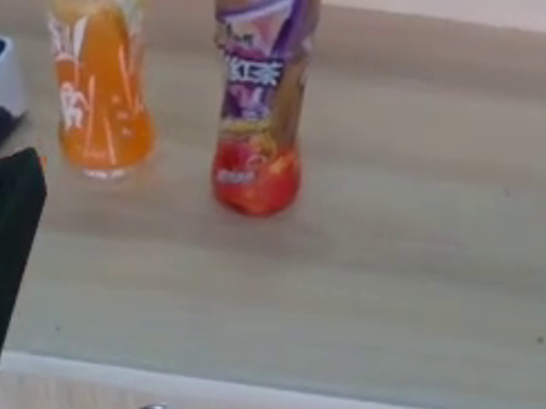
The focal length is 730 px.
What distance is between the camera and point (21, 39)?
64.2cm

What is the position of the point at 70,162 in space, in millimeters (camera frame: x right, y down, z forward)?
(-144, -30, 519)

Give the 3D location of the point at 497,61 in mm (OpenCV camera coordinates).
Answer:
(211, -134, 686)

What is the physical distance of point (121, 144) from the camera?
1.651 ft

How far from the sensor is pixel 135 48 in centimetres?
47.2

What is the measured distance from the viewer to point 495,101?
63.5 cm

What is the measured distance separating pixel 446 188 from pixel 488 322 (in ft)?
0.418

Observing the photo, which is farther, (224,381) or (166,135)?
(166,135)

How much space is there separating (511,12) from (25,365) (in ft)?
1.796

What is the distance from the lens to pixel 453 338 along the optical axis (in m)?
0.424

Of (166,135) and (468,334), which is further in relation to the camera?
(166,135)

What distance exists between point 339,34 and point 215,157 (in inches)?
10.39

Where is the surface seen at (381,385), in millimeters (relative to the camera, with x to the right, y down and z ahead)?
(58, 98, 394)

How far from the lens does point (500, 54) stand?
0.692 m

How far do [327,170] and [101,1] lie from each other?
198mm

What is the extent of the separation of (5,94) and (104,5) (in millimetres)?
138

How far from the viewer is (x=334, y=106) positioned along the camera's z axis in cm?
59.9

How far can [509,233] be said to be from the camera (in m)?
0.503

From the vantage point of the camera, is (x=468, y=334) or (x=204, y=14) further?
(x=204, y=14)

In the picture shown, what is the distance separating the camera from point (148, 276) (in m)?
0.440

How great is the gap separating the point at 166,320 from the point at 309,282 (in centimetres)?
9.1
